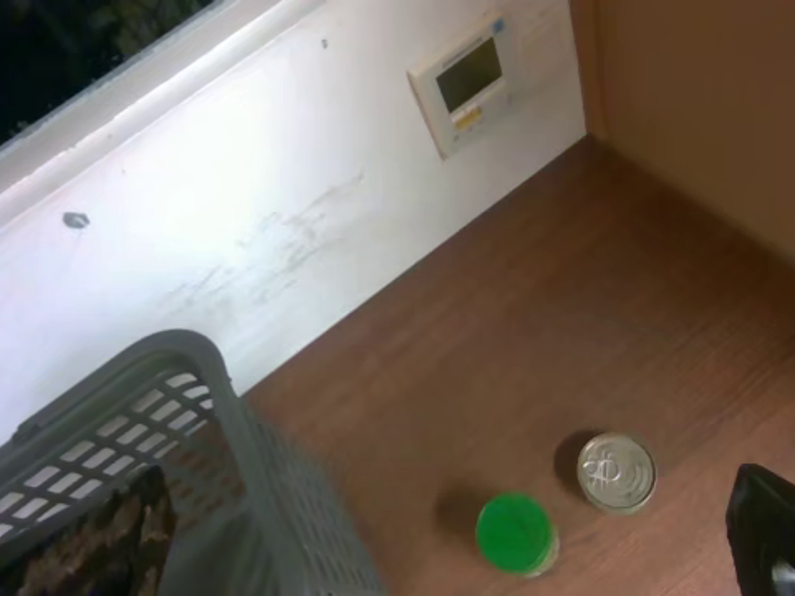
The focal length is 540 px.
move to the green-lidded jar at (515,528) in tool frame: 5.3 cm right; 31.7 cm down; 27.8 cm forward
